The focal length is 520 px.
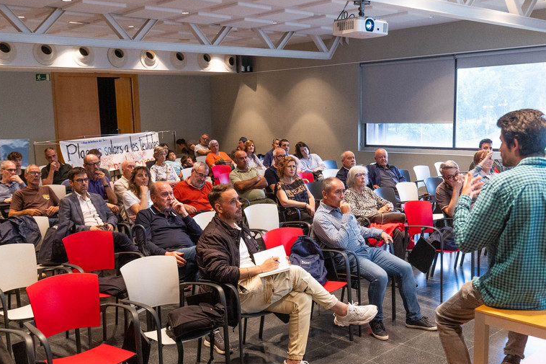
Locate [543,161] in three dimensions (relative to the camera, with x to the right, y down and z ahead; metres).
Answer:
(1.15, -0.09, 2.26)

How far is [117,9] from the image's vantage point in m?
7.86

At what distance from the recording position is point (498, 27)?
885 cm

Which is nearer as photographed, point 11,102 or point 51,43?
point 51,43

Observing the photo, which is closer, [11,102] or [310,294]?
[310,294]

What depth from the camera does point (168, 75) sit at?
13478 mm

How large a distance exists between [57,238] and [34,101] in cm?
823

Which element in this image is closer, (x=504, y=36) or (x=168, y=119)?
(x=504, y=36)

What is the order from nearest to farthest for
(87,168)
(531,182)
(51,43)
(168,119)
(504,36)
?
(531,182), (87,168), (51,43), (504,36), (168,119)

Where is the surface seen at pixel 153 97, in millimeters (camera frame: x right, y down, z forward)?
(-3046, -2138, 13249)

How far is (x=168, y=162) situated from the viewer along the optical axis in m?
8.53

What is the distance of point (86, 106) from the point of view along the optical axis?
1239 centimetres

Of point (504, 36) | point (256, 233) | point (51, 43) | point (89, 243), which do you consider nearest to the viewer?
point (89, 243)

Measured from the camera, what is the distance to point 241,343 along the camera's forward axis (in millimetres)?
3208

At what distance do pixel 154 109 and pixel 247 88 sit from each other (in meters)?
2.43

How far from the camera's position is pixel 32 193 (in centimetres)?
570

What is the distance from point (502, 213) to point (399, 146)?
8.63 m

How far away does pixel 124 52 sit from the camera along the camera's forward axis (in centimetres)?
1094

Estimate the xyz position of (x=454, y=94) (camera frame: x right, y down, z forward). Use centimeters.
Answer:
(326, -157, 957)

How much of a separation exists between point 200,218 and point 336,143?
23.4 ft

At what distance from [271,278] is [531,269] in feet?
5.26

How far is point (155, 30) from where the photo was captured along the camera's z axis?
9993 mm

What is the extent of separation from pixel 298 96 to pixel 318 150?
138cm
